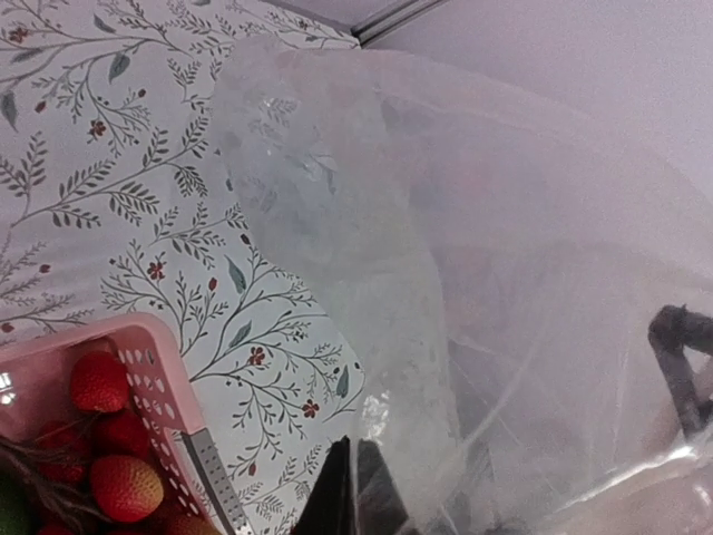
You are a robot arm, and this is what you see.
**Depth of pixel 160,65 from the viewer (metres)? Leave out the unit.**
0.264

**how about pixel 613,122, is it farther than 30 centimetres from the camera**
yes

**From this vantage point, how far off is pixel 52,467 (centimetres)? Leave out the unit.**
12.6

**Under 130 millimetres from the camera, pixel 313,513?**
yes

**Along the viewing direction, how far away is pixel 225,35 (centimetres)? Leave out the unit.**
32.3

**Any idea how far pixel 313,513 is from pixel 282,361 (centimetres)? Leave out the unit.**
26.1

